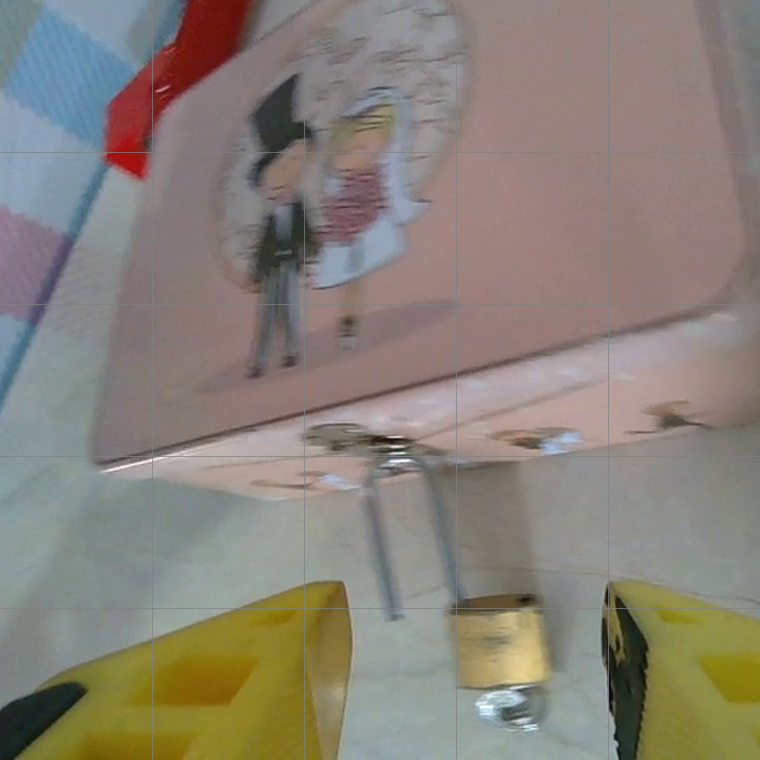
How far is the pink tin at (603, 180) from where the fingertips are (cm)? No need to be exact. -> 10
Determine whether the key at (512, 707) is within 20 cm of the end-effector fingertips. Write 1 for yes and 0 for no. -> 1
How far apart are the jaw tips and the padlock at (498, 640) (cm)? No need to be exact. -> 11
